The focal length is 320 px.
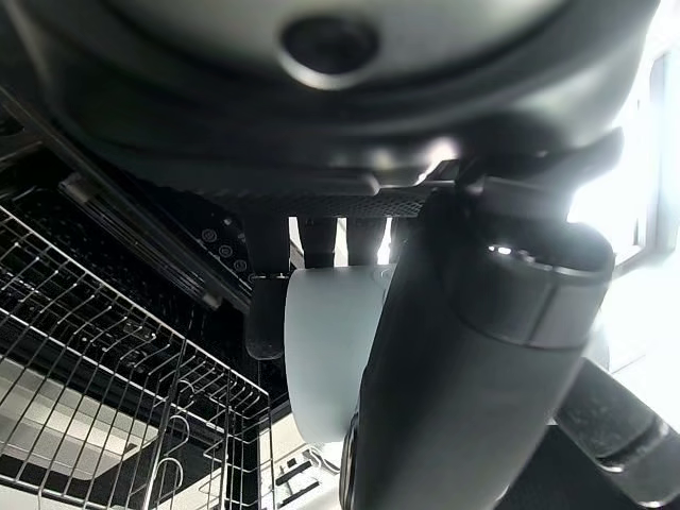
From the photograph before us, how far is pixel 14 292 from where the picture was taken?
370 millimetres

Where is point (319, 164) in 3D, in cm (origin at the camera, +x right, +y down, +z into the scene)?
(-0.7, -2.0, 6.1)

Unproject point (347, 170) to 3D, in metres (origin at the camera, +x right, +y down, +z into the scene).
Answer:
(-0.001, -0.019, 0.061)

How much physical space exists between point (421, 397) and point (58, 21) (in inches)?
3.55

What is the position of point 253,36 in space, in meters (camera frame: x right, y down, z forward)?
(-0.014, -0.032, 0.045)

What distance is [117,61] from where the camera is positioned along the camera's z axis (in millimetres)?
46

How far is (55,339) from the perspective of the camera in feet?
1.351

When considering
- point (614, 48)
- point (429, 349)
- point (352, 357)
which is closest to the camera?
point (614, 48)

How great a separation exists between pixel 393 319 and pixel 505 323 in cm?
2.7

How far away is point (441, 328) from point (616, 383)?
2.37 inches

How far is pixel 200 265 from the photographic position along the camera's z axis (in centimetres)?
41.8

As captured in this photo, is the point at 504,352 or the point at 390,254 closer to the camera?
the point at 504,352

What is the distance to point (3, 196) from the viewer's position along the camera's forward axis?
0.331 metres

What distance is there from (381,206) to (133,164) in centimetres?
5.4

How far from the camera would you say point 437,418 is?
0.247 feet

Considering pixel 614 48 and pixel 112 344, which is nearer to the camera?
pixel 614 48

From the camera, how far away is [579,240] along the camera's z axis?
6.2cm

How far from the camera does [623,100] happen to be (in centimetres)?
5.3

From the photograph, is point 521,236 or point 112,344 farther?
point 112,344

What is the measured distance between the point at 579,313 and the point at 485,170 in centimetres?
3.2

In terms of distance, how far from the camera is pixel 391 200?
0.081 meters

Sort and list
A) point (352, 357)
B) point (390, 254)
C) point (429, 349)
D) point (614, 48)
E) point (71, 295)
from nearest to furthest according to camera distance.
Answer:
point (614, 48), point (429, 349), point (352, 357), point (390, 254), point (71, 295)

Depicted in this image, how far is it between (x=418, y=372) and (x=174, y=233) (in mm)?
398
